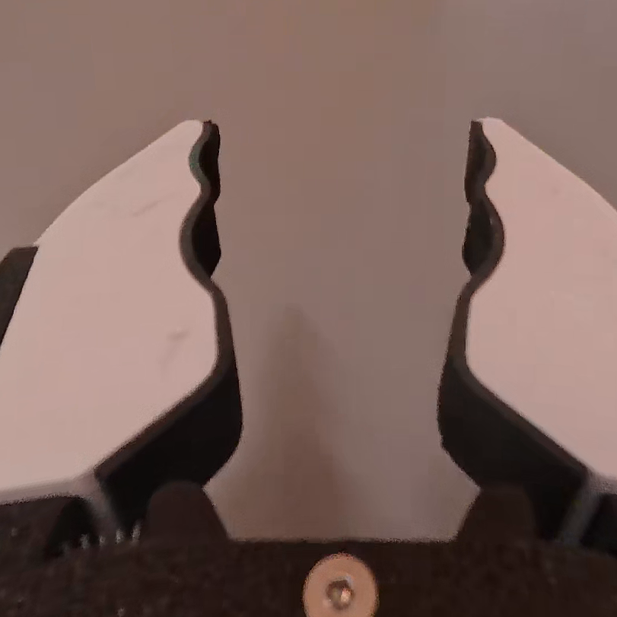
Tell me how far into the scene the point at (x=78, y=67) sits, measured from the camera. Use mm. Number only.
283
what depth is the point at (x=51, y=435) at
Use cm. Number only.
7.1
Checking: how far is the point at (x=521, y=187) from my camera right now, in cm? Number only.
9.8
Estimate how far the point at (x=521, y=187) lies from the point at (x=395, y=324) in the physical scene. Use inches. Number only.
6.3
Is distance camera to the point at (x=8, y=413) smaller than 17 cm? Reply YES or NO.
YES
